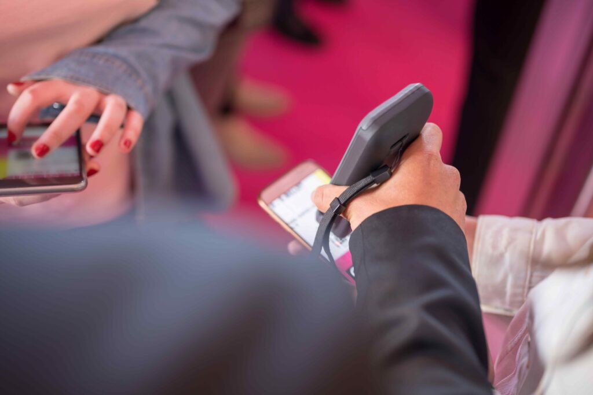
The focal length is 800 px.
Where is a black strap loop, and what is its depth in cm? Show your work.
Location: (340, 209)
Opposite edges: (311, 253), (385, 165)
Apparent span = sqrt((385 - 311)^2 + (253 - 165)^2) = 115 px
True span ≈ 9.9 cm
Distance = focal length * true span / apparent span = 800 * 9.9 / 115 = 68.9 cm
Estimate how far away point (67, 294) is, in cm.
70.0
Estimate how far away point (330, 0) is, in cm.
215.0
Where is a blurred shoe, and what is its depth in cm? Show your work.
Location: (248, 144)
Opposite edges: (214, 121), (280, 165)
Apparent span = sqrt((280 - 214)^2 + (165 - 121)^2) = 79 px
True span ≈ 16.0 cm
Distance = focal length * true span / apparent span = 800 * 16.0 / 79 = 162.0 cm
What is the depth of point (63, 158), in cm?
80.3
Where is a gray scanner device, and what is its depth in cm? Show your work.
Location: (381, 139)
Opposite edges: (320, 217), (423, 85)
Apparent span = sqrt((423 - 320)^2 + (217 - 85)^2) = 167 px
True span ≈ 14.2 cm
Distance = focal length * true span / apparent span = 800 * 14.2 / 167 = 68.0 cm
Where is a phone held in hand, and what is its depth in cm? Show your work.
Location: (304, 210)
Opposite edges: (281, 177), (352, 281)
Apparent span = sqrt((352 - 281)^2 + (281 - 177)^2) = 126 px
True span ≈ 12.9 cm
Distance = focal length * true span / apparent span = 800 * 12.9 / 126 = 81.9 cm
